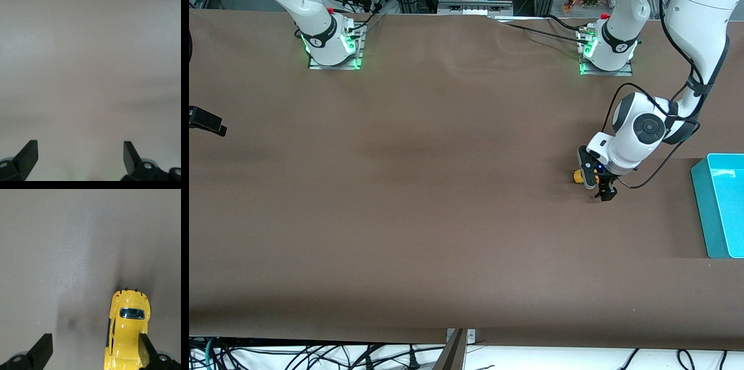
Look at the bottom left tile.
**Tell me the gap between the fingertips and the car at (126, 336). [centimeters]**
around 3.6 cm

